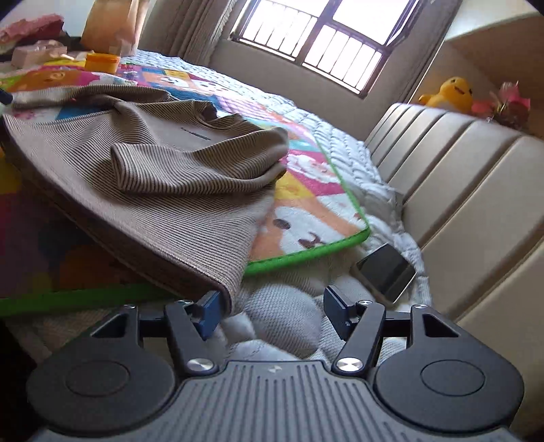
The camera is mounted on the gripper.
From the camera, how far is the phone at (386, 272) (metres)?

The camera is 0.318 meters from the phone at (386, 272).

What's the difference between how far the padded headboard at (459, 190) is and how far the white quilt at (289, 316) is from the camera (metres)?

My estimate is 0.168 meters.

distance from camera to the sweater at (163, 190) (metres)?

The depth is 0.220 meters.

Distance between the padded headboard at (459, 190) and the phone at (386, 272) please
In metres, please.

My estimate is 0.234 meters.

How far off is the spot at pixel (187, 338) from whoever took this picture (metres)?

I'd say 0.067 meters.

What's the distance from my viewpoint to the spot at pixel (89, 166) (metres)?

Roughly 0.206 meters.

